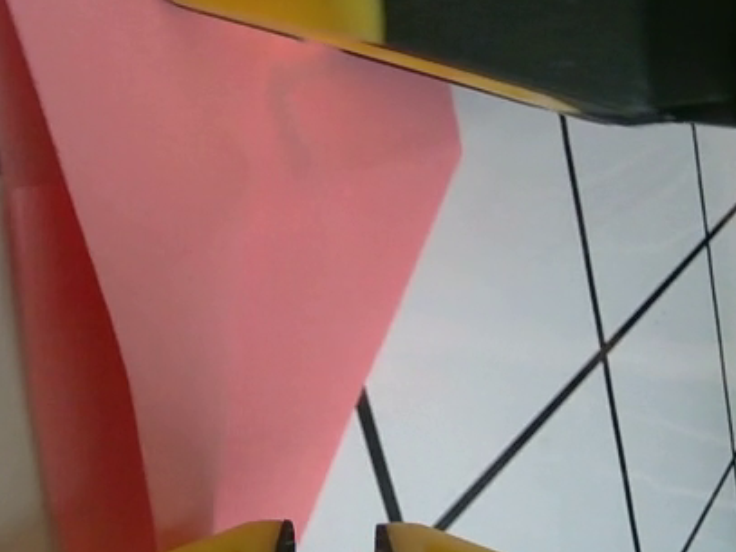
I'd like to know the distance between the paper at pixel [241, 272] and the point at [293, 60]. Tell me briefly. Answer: Straight line: 39 millimetres.
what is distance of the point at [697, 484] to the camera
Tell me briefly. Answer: 280 millimetres, roughly.
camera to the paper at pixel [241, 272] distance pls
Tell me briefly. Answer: 116 millimetres.
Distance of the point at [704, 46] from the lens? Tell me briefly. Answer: That's 90 millimetres.
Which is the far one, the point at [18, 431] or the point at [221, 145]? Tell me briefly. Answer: The more distant is the point at [221, 145].
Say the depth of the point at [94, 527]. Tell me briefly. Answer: Its depth is about 97 millimetres.
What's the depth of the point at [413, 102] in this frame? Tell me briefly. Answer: I'd say 150 millimetres.
